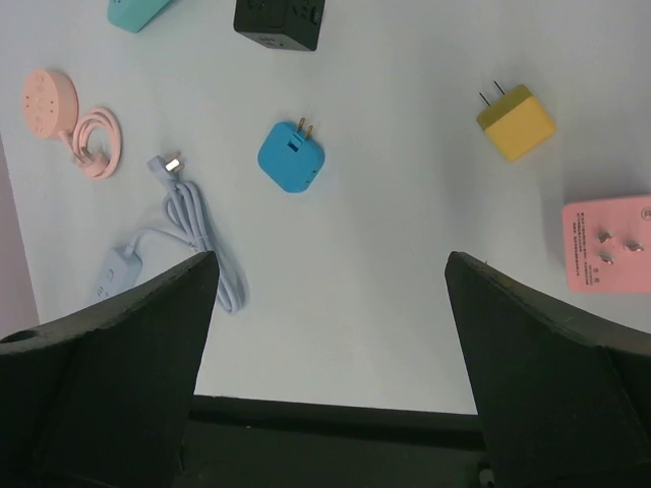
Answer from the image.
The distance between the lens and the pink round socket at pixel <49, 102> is 61.1cm.
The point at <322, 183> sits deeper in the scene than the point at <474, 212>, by 6.7cm.
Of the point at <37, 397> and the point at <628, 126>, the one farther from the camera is the point at <628, 126>.
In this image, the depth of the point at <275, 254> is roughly 44.7cm.
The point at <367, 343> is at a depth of 40.0cm.
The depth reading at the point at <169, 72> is 52.0cm.
